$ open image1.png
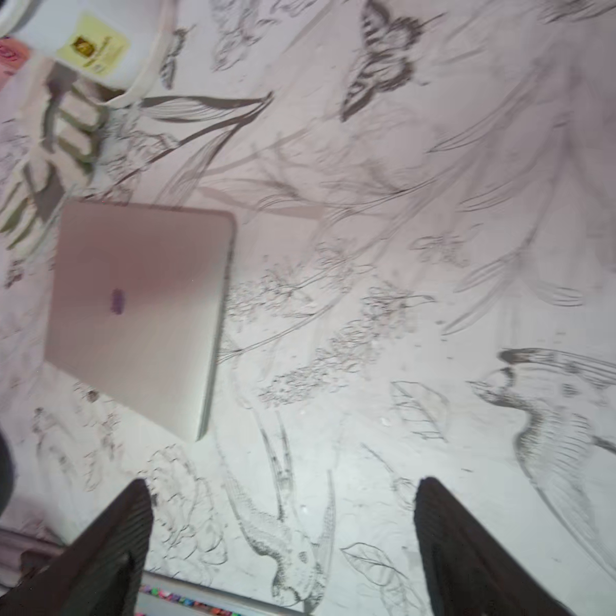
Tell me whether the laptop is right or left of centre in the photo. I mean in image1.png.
left

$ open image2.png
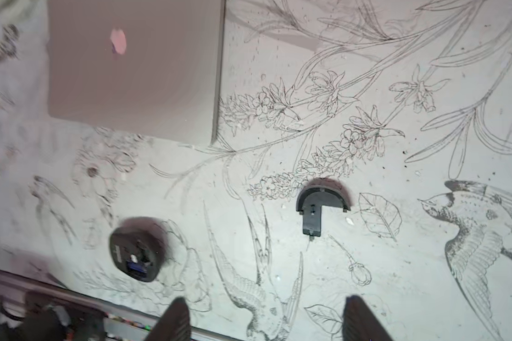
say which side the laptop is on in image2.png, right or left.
left

